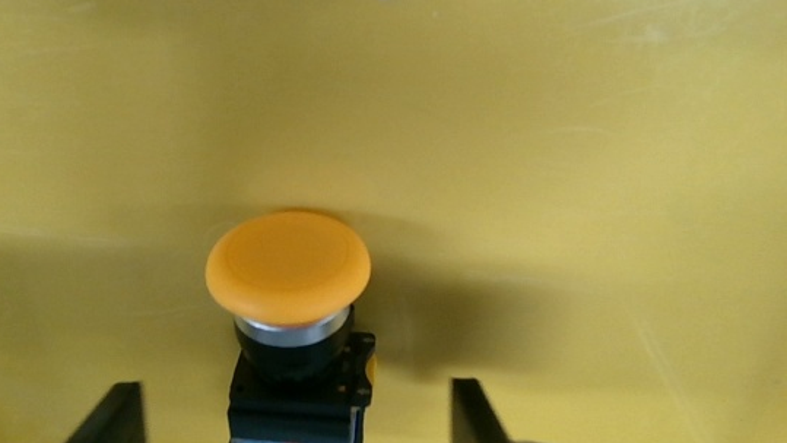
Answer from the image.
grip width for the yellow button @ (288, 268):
4 cm.
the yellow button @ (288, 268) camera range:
13 cm.
